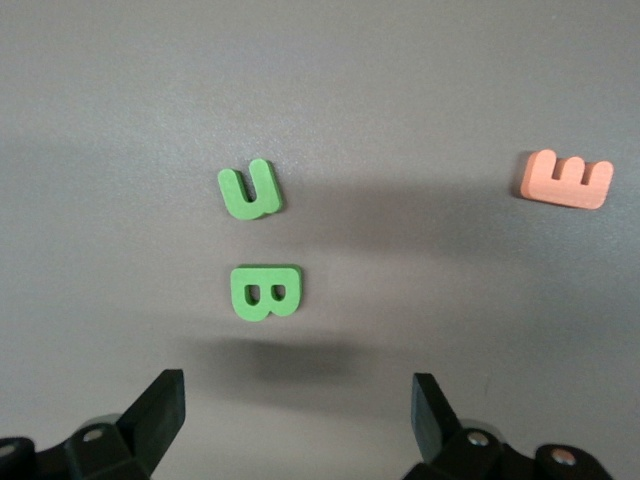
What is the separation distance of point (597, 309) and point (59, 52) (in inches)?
10.50

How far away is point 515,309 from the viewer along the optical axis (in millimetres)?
175

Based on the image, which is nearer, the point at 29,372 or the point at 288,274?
the point at 288,274

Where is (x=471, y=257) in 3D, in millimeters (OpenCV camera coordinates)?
(66, 6, 173)

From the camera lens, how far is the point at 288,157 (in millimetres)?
172

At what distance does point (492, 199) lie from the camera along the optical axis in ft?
0.55

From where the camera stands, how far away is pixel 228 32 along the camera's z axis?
166mm

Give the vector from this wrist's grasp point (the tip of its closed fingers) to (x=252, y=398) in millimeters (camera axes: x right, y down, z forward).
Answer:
(-24, 13, 25)

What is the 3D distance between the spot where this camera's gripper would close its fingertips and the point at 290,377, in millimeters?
23

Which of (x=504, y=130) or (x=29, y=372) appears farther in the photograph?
(x=29, y=372)

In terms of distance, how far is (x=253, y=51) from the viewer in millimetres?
166

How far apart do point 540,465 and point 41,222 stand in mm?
218

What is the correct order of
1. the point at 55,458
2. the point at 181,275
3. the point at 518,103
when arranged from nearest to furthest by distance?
1. the point at 55,458
2. the point at 518,103
3. the point at 181,275

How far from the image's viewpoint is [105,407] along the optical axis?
0.20 meters

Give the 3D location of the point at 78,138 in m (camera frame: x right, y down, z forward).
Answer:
(-0.112, -0.049, 0.176)

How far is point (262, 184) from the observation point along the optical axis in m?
0.17

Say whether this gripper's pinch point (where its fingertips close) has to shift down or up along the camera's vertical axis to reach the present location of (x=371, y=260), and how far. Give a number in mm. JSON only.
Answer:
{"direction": "up", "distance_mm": 55}

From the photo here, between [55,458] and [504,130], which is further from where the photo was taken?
[504,130]

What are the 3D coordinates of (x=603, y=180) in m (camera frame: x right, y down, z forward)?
(0.115, -0.026, 0.158)

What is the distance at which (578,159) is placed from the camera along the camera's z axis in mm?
157

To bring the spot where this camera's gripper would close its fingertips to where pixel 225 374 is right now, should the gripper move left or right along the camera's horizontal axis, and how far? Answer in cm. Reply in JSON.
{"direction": "left", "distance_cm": 3.7}

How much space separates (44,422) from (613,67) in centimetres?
31.3

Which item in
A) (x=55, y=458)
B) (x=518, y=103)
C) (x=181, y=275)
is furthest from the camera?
(x=181, y=275)

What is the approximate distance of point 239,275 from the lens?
0.17 metres

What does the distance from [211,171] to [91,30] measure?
80 mm

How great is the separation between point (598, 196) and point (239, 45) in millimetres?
164
